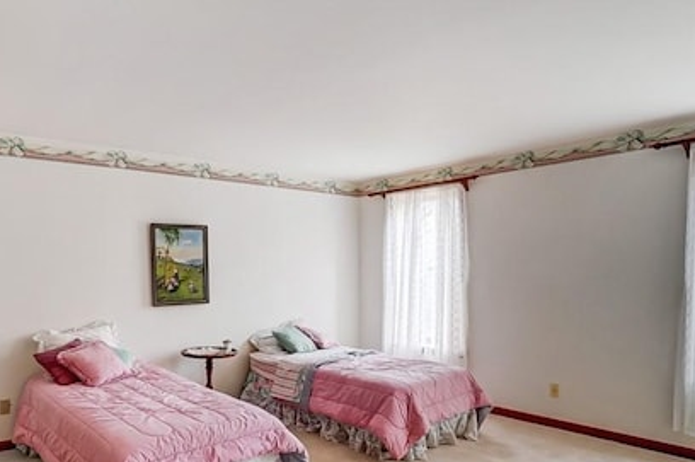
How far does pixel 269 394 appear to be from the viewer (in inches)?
174

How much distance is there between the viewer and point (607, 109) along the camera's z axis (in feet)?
12.3

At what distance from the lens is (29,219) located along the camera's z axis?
364 centimetres

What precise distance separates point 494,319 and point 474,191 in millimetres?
1276

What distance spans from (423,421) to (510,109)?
2.27 meters

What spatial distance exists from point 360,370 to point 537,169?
7.99 feet

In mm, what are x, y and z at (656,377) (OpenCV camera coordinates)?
(2342, 1145, 4026)

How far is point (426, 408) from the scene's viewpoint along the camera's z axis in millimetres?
3711

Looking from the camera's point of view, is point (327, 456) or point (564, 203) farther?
point (564, 203)

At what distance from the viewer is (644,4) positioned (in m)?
2.32

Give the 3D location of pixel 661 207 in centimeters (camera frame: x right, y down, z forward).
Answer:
(235, -15, 413)

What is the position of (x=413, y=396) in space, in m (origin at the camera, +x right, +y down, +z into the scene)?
(0.47, 1.23, 3.62)

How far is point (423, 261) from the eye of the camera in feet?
18.0

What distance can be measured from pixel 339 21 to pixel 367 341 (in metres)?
4.48

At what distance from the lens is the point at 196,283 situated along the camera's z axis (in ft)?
15.0

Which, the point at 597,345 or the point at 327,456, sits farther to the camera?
the point at 597,345

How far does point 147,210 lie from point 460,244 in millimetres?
3077

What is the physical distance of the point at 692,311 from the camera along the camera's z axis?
3852 mm

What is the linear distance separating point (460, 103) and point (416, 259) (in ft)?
7.72

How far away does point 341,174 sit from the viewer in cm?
572
